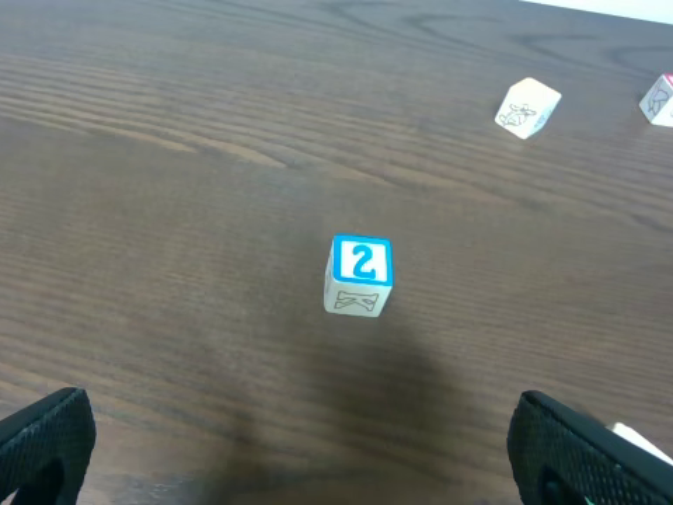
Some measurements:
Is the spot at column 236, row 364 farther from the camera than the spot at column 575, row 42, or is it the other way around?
the spot at column 575, row 42
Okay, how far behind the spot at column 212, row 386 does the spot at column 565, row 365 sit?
about 3.9 centimetres
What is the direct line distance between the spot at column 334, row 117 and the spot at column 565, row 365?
about 22.6 centimetres
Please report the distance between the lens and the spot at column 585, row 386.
about 24.2 centimetres
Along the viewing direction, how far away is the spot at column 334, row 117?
about 34.8 centimetres
